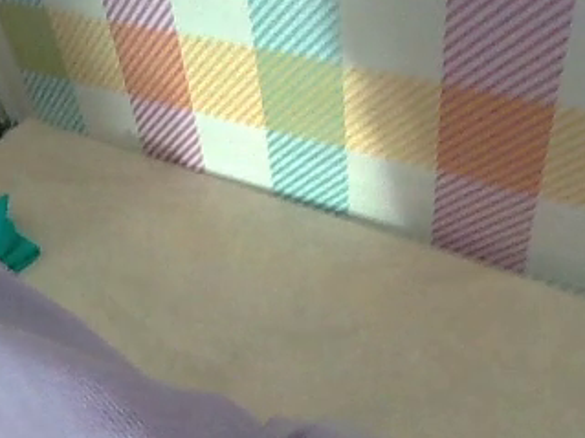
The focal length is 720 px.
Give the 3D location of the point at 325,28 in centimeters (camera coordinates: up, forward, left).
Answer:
(15.5, 60.3, -2.6)

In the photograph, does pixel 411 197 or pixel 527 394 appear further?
pixel 411 197

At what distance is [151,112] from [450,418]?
0.45m

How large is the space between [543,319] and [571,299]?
0.110 feet

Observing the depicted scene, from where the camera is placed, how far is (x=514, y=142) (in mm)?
581

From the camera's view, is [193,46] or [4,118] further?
[4,118]

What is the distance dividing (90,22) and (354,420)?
0.48 m

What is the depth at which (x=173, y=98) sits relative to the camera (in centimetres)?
75.1

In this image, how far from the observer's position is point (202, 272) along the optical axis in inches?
26.77

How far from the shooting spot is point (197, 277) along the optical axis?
67.4 cm

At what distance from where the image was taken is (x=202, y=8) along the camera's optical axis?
0.66 meters

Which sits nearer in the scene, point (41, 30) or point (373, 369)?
point (373, 369)

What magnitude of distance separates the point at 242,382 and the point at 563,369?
0.25 m

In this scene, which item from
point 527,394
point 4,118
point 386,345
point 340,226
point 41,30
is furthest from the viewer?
point 4,118

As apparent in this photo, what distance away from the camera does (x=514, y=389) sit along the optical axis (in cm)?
55.5

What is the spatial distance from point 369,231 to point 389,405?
197 mm

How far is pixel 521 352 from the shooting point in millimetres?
579

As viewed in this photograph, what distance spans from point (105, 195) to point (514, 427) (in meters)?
0.48

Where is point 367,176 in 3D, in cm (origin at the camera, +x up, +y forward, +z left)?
(3.8, 68.2, -6.9)

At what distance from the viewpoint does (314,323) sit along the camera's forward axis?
621mm

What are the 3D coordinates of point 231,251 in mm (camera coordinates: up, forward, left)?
(-33, 696, 59)

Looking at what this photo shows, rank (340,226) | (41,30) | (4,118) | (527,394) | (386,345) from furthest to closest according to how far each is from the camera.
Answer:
(4,118) > (41,30) > (340,226) > (386,345) > (527,394)

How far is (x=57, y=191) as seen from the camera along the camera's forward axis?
79.5cm
